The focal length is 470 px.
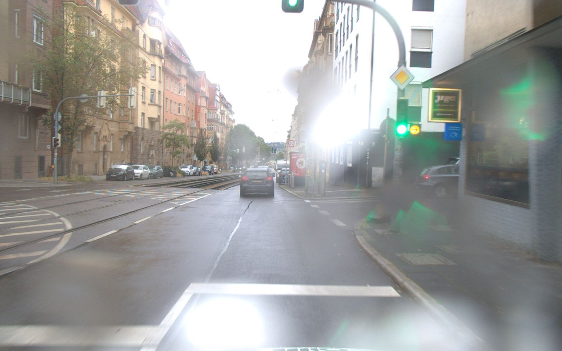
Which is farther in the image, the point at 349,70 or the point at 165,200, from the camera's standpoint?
the point at 349,70

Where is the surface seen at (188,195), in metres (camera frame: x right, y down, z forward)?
(-4.81, 1.09, 23.27)

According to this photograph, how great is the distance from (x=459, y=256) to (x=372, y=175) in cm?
1861

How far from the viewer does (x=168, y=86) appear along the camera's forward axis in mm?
76674

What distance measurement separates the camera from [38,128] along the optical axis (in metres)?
35.9

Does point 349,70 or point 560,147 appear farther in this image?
point 349,70

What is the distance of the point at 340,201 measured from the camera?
65.8 feet

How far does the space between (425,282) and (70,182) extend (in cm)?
3073

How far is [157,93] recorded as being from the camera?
66300mm

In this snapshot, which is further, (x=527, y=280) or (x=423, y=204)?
(x=423, y=204)

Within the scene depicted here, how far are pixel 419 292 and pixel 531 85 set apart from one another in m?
4.01

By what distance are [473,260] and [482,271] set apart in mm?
934

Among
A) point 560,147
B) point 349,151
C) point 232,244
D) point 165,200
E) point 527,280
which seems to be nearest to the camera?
point 527,280

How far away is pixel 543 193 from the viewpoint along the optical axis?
7614mm

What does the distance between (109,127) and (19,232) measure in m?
42.9

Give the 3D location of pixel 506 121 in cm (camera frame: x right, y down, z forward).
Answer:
(538, -118, 1151)

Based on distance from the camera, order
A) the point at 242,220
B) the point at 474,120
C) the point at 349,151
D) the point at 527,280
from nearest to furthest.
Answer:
the point at 527,280 < the point at 474,120 < the point at 242,220 < the point at 349,151

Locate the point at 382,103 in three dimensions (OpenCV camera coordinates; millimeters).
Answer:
(5461, -3701, 26662)

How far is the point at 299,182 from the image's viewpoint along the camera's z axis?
1458 inches

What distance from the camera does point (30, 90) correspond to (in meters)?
32.2

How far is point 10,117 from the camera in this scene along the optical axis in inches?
1268

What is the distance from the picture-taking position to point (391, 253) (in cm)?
841

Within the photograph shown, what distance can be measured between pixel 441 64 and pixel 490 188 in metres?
18.0
